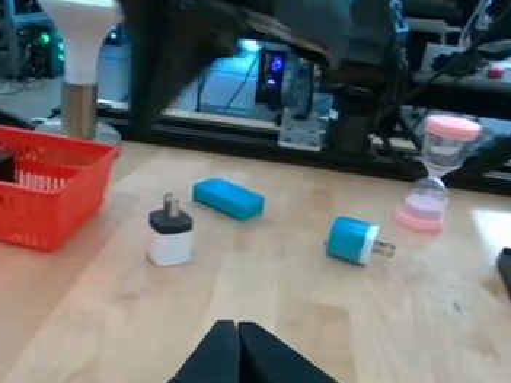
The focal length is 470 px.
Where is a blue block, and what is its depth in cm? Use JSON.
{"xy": [220, 194], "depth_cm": 43.7}
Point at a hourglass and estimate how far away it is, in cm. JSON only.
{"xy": [453, 131], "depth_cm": 39.2}
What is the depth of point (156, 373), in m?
0.261
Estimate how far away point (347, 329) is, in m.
0.307
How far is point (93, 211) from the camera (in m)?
0.410
